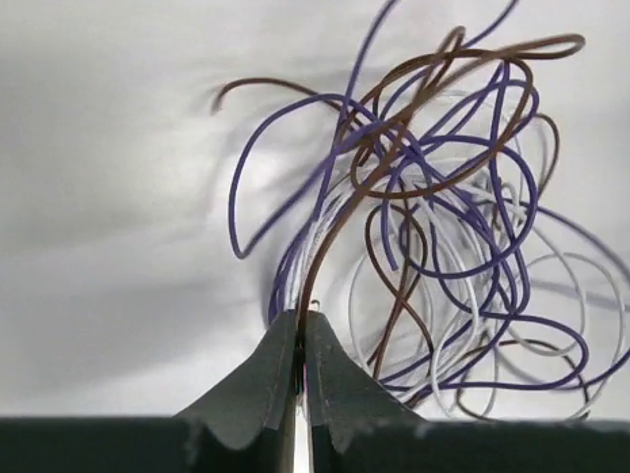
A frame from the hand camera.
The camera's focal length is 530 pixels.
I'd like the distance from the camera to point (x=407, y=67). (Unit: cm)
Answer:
around 19.8 cm
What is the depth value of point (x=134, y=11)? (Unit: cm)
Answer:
around 16.5 cm
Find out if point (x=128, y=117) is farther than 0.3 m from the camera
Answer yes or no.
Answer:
no
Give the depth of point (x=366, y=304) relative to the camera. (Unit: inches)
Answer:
around 8.2 in
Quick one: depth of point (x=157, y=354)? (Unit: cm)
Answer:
around 17.8 cm
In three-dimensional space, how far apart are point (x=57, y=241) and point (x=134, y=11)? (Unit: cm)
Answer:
around 7.5 cm
